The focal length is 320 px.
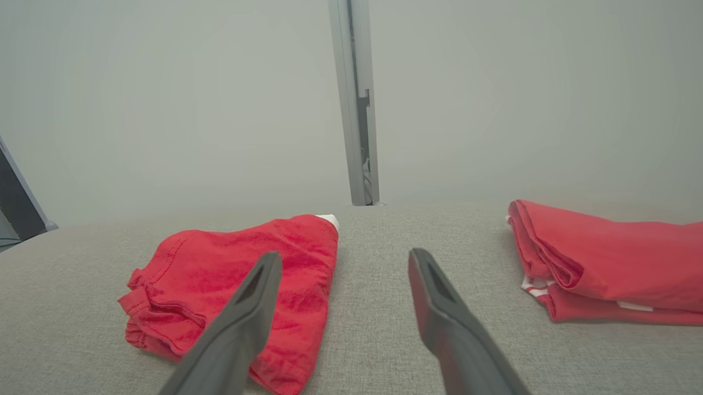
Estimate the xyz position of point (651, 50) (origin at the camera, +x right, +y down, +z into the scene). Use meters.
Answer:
(0.551, -0.271, 0.606)

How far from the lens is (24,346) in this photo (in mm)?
257

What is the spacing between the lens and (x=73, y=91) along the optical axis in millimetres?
769

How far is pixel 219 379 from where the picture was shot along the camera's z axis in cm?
6.0

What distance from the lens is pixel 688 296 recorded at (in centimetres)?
21.7

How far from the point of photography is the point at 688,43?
0.592 metres

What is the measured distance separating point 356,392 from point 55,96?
1025 mm

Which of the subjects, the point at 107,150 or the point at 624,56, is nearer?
the point at 624,56

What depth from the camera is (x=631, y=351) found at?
0.206 meters

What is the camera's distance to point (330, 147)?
2.487ft

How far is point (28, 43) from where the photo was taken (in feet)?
2.407

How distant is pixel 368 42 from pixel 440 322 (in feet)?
2.247

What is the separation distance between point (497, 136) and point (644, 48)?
0.944 feet

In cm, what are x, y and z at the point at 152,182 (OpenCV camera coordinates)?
(-53.9, -4.1, 84.7)

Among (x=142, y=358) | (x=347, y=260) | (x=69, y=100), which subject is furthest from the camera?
(x=69, y=100)

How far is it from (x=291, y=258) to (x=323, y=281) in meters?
0.033

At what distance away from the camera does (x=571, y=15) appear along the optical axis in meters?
0.605

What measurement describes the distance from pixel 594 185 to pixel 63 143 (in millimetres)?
1324

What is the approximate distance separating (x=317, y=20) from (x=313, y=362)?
0.652 m

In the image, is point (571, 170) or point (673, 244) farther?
point (571, 170)

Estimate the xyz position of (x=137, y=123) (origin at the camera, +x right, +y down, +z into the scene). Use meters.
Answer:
(-0.532, -0.185, 0.785)

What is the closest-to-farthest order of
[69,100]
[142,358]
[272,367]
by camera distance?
1. [272,367]
2. [142,358]
3. [69,100]

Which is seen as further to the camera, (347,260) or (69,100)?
(69,100)
